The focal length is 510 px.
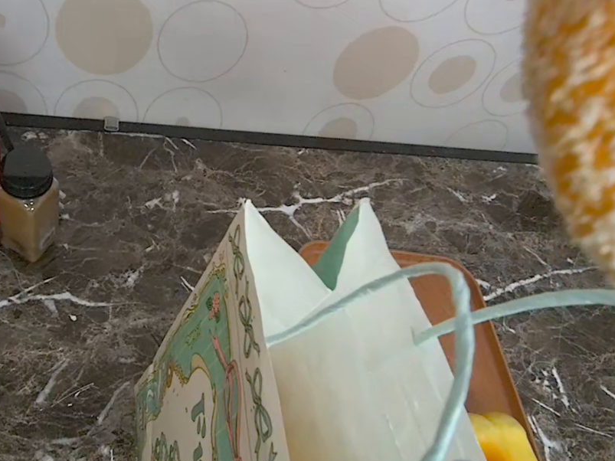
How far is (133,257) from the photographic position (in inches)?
19.54

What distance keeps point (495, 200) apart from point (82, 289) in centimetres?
56.3

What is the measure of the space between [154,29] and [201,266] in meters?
0.25

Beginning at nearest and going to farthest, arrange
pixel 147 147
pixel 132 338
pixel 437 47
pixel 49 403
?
pixel 49 403 → pixel 132 338 → pixel 147 147 → pixel 437 47

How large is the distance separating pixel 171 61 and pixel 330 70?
7.90 inches

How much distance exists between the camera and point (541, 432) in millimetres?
598

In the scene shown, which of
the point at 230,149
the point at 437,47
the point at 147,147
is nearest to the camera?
the point at 147,147

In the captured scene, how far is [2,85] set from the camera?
51.8cm

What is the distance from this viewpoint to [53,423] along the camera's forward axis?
1.280 feet

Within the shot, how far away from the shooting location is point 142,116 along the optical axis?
621 mm

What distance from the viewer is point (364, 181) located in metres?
0.69

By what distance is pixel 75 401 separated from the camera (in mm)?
406

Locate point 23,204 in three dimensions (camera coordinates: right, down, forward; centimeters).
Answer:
(-23.4, -1.9, 38.3)

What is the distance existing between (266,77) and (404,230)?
0.24 meters

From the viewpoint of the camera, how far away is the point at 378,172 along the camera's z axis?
71.3 cm

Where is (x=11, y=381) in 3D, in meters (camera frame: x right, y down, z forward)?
(-0.246, 0.120, 0.390)

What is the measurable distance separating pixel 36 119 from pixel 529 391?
0.61 metres

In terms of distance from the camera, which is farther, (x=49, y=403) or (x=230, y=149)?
(x=230, y=149)

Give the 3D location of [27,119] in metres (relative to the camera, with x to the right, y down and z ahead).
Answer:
(-0.324, -0.120, 0.537)

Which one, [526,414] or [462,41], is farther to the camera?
[462,41]

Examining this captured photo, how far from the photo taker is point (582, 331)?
2.306 feet

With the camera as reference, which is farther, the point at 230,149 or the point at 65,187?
the point at 230,149

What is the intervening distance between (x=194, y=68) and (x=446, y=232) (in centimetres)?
36.6
